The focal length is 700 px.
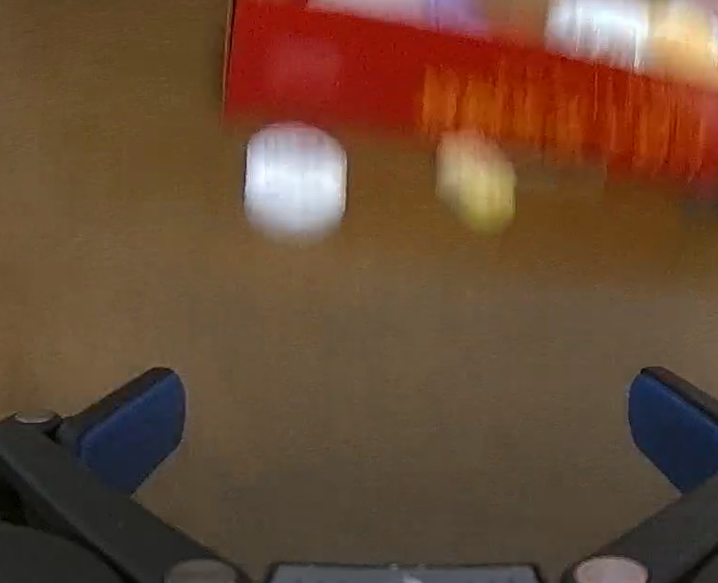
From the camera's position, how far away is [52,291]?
21.9cm

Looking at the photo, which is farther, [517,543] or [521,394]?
[521,394]

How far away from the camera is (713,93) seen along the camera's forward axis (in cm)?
30.0

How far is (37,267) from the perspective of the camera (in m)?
0.225

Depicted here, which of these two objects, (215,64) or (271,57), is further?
(215,64)

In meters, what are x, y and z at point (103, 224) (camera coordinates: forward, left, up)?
(0.246, 0.094, 0.023)

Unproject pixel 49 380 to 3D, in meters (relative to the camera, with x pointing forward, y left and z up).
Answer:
(0.194, 0.092, -0.028)

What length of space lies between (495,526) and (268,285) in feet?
0.364

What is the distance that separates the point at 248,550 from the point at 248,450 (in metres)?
0.031

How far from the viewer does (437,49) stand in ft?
0.914

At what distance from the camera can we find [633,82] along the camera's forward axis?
0.294 metres

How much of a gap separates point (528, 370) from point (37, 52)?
287mm

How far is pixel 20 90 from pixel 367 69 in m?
0.168

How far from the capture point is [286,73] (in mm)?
285

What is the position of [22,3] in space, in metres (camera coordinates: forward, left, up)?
(0.365, 0.209, 0.167)

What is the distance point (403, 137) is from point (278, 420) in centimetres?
16.0

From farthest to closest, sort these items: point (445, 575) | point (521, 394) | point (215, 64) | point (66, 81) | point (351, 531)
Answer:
point (215, 64)
point (66, 81)
point (521, 394)
point (351, 531)
point (445, 575)

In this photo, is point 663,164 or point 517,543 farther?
point 663,164

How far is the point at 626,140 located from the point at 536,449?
181mm

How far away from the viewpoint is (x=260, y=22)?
266 millimetres

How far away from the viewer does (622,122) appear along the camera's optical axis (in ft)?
1.020

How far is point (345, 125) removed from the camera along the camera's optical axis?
0.306 metres

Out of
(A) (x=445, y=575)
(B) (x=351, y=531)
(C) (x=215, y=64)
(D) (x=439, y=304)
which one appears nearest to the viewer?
(A) (x=445, y=575)
